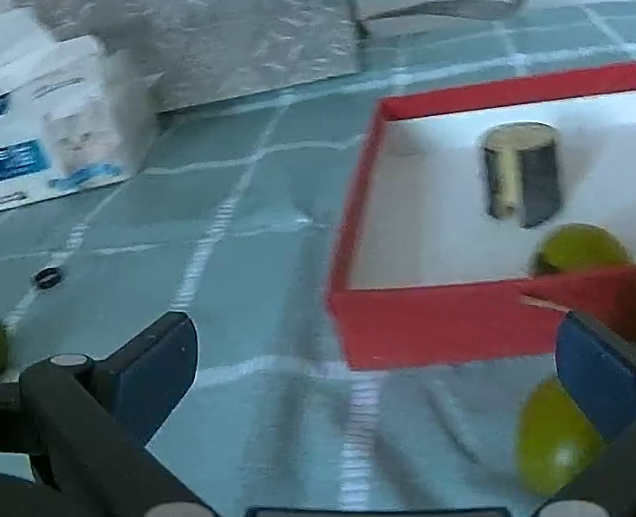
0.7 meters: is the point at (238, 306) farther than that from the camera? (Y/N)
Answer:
N
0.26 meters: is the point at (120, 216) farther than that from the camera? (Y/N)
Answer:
Y
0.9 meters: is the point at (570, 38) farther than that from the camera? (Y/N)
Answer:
N
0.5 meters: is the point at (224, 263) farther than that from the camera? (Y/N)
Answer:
N
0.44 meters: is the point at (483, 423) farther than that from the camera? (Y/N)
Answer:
N
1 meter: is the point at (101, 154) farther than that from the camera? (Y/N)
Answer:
N
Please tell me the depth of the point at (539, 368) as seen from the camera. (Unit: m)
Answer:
0.210 meters
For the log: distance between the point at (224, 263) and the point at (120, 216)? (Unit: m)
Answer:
0.111 meters
